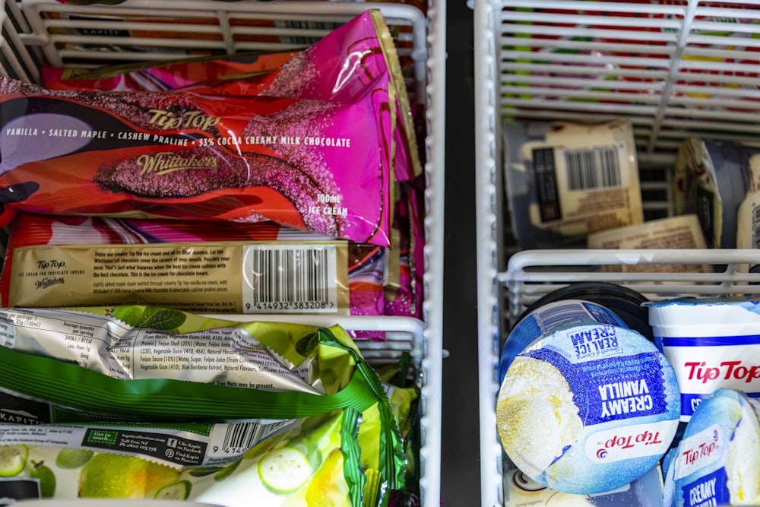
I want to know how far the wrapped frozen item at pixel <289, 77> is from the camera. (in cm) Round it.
41 centimeters
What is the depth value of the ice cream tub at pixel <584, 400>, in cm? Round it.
35 centimeters
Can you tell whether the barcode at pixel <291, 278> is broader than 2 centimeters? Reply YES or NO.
YES
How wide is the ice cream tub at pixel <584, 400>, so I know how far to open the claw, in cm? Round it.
6 centimeters
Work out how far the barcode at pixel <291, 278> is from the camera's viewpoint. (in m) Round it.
0.39 meters
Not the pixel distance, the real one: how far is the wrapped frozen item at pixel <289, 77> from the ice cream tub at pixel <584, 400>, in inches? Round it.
7 inches
